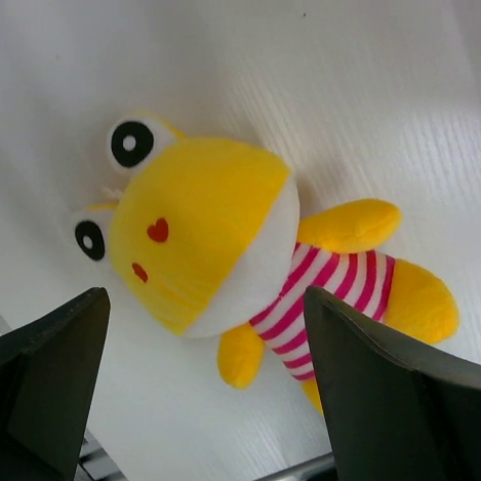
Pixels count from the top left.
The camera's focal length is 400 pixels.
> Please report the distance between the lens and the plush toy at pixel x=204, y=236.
About 17.7 centimeters from the camera.
